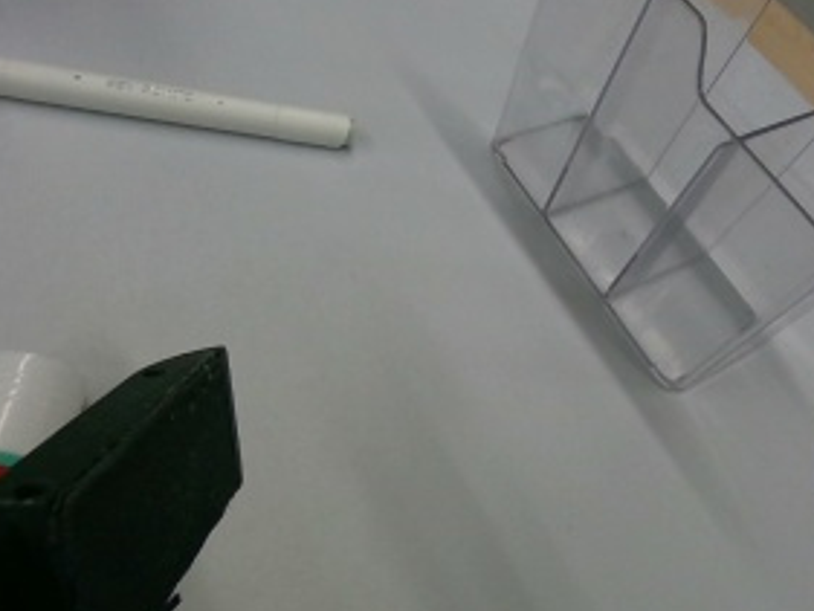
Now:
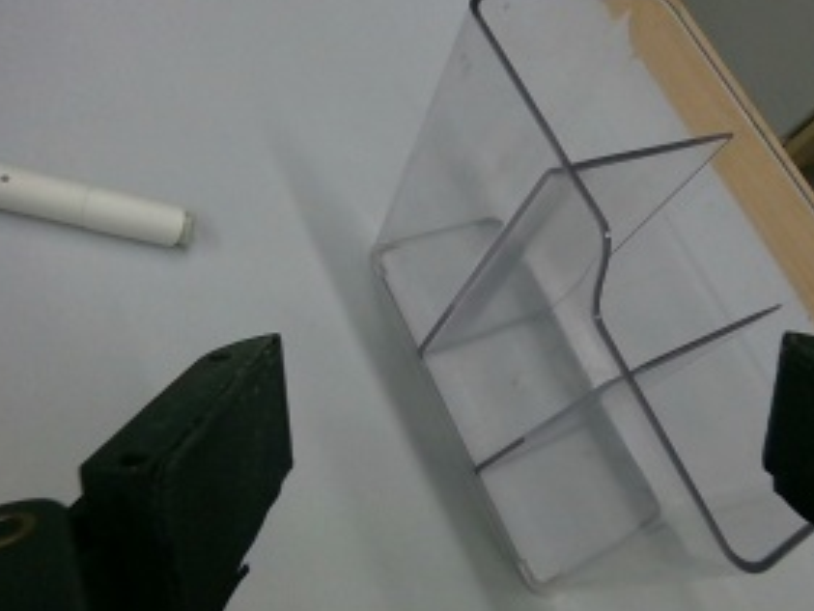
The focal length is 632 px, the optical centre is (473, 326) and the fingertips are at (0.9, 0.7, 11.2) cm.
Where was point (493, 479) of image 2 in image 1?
[619, 304]
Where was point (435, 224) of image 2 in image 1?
[539, 122]
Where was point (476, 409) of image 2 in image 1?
[597, 255]
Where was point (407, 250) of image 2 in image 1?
[519, 142]
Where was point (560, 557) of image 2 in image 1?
[684, 361]
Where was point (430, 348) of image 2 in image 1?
[551, 210]
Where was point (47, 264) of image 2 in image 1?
[252, 167]
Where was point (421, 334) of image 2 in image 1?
[542, 200]
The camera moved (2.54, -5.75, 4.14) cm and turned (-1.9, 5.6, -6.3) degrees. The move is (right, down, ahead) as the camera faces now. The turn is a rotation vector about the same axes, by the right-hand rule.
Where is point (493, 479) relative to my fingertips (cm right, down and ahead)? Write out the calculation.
In image 1: (619, 304)
Lens distortion: small
Without the rotation = (619, 304) rotated by (1.9, -5.6, 6.3) degrees = (558, 296)
Parallax in y = 296 − 479 = -183 px
Pixels from centre = 296 − 326 = -30 px
Depth = (focal length × move down − pixels from centre × move ahead) / parallax = (632 × (-5.75) − (-30) × 4.14) / (-183) = (-3634 − (-124.2)) / (-183) = -3509.8 / (-183) = 19.2 cm
Right of the camera = (x − centre x) × depth / focal length = (493 − 473) × 19.2 / 632 = 0.6 cm
Down from the camera = (y − centre y) × depth / focal length = (479 − 326) × 19.2 / 632 = 4.6 cm
From the fingertips = (right, down, depth) − fingertips = (0.6, 4.6, 19.2) − (0.9, 0.7, 11.2) = (-0.3, 3.9, 8.0) cm
Between the fingers? no
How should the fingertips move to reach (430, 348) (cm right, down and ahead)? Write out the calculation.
In image 1: (551, 210)
Lens distortion: small
Without the rotation = (551, 210) rotated by (1.9, -5.6, 6.3) degrees = (503, 195)
Parallax in y = 195 − 348 = -153 px
Pixels from centre = 195 − 326 = -131 px
Depth = (focal length × move down − pixels from centre × move ahead) / parallax = (632 × (-5.75) − (-131) × 4.14) / (-153) = (-3634 − (-542.34)) / (-153) = -3091.66 / (-153) = 20.2 cm
Right of the camera = (x − centre x) × depth / focal length = (430 − 473) × 20.2 / 632 = -1.4 cm
Down from the camera = (y − centre y) × depth / focal length = (348 − 326) × 20.2 / 632 = 0.7 cm
From the fingertips = (right, down, depth) − fingertips = (-1.4, 0.7, 20.2) − (0.9, 0.7, 11.2) = (-2.3, 0.0, 9.0) cm
Between the fingers? no
